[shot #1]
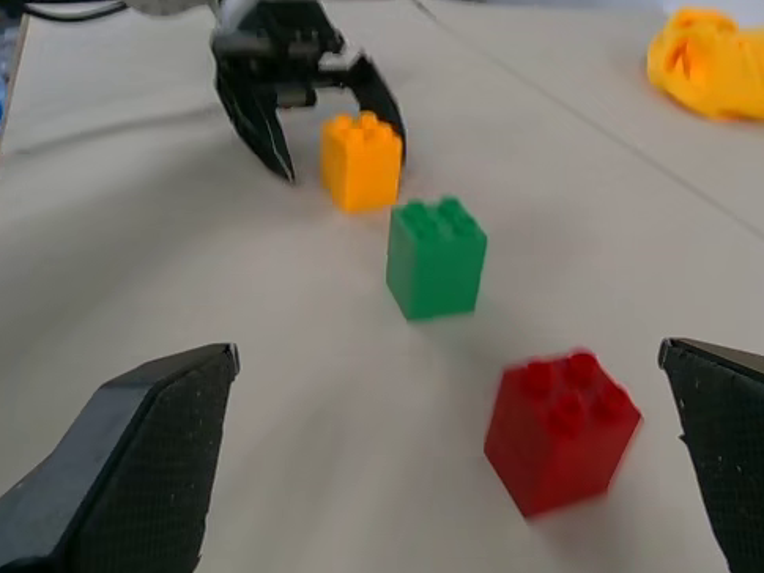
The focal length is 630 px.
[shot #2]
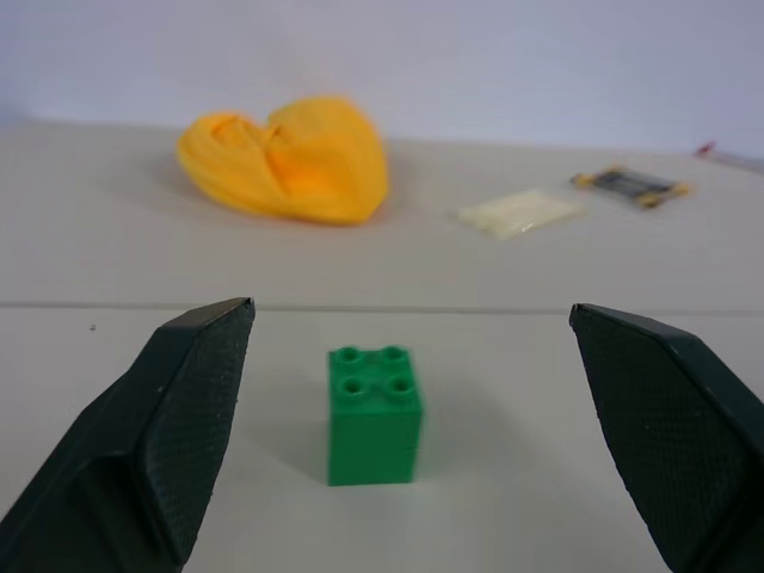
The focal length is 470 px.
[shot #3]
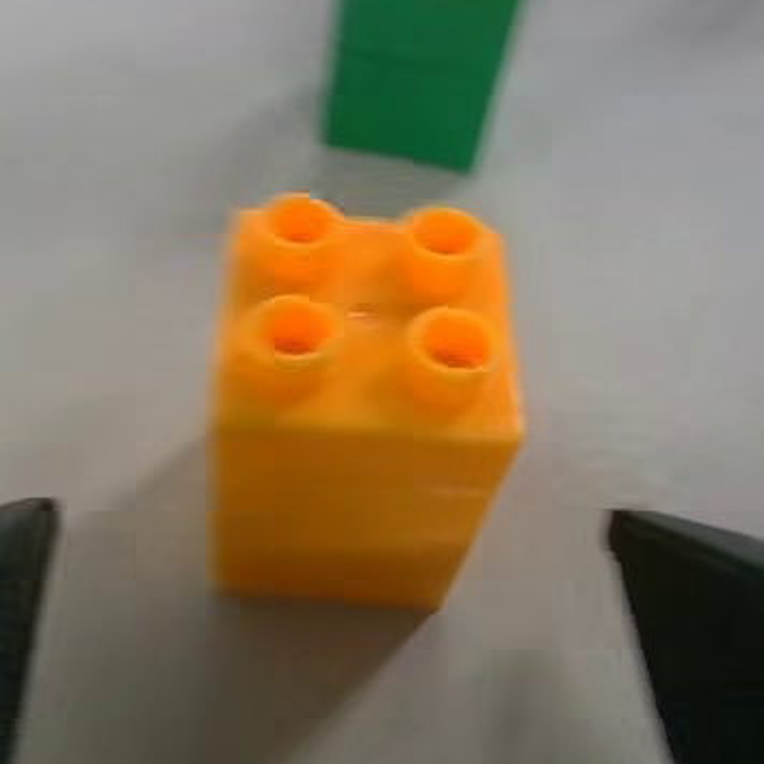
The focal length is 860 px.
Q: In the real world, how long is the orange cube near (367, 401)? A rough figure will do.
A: approx. 0.05 m
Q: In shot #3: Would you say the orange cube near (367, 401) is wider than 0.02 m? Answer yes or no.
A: yes
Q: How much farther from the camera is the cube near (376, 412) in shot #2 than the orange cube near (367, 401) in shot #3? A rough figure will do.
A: 0.06 m
